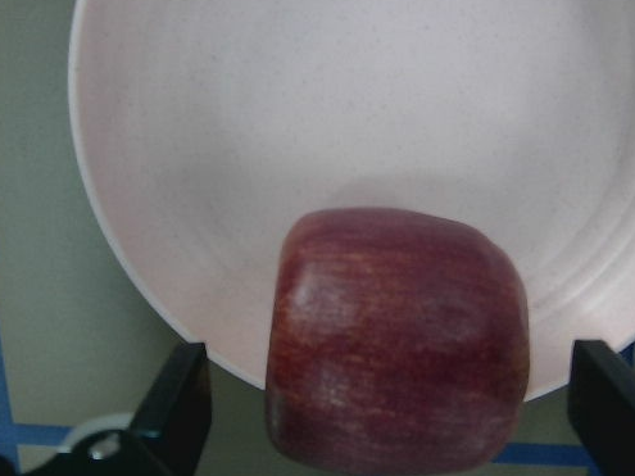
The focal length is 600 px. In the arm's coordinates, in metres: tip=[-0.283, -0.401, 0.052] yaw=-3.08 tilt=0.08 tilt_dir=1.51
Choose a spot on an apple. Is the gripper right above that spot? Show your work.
Apple: pixel (400, 352)
Spot straight below the gripper: (387, 360)
Offset right in the picture ≈ 0.003 m
Offset up in the picture ≈ 0.014 m
Picture right, in the arm's axes = (cos(yaw), sin(yaw)) = (cos(-3.08), sin(-3.08)) = (-0.998, -0.062)
Picture up, in the arm's axes = (-sin(yaw), cos(yaw)) = (0.062, -0.998)
Move = offset right × picture right + offset up × picture up = 0.003 × (-0.998, -0.062) + 0.014 × (0.062, -0.998) = (-0.002, -0.014) m
Target = tip + move = (-0.283, -0.401) + (-0.002, -0.014) = (-0.285, -0.415) m
Distance to move = √((-0.002)² + (-0.014)²) = 0.014 m
Lined up (within 0.02 m)? 0.014 < 0.02, so yes
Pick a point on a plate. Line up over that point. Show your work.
Plate: pixel (517, 75)
Spot straight below the gripper: (387, 360)
Offset right in the picture ≈ 0.043 m
Offset up in the picture ≈ 0.070 m
Picture right, in the arm's axes = (cos(yaw), sin(yaw)) = (cos(-3.08), sin(-3.08)) = (-0.998, -0.062)
Picture up, in the arm's axes = (-sin(yaw), cos(yaw)) = (0.062, -0.998)
Move = offset right × picture right + offset up × picture up = 0.043 × (-0.998, -0.062) + 0.070 × (0.062, -0.998) = (-0.039, -0.073) m
Target = tip + move = (-0.283, -0.401) + (-0.039, -0.073) = (-0.322, -0.474) m
Distance to move = √((-0.039)² + (-0.073)²) = 0.083 m
Already lined up (within 0.02 m)? 0.083 ≥ 0.02, so no
